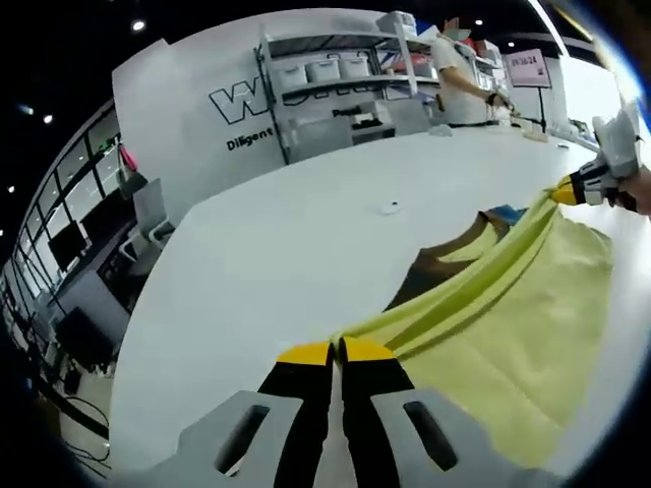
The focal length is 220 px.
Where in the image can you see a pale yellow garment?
[509,336]

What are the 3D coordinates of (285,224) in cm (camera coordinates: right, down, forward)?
(-7.6, -3.2, 35.6)

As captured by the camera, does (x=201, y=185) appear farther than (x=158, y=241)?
Yes

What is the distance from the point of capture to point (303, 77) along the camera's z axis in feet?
5.019

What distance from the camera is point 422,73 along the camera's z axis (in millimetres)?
1921

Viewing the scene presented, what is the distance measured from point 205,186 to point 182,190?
285 millimetres

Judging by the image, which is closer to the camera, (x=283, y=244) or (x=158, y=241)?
(x=283, y=244)

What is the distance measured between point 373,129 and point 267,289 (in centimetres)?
211.2

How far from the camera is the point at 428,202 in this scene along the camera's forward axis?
0.308 meters

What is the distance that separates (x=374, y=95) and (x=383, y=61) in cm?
59.8

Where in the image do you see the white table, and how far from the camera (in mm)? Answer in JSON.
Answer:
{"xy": [295, 244], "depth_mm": 293}

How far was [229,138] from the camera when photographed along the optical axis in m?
1.973

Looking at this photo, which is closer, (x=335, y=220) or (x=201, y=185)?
(x=335, y=220)

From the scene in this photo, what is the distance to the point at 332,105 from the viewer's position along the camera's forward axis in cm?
224.4

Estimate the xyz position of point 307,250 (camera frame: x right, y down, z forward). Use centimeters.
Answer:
(-2.9, 0.9, 27.5)

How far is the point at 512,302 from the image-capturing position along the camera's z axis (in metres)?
0.116

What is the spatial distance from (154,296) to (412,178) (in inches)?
21.10

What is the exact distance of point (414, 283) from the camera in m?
0.183

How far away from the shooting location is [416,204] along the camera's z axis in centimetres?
30.9
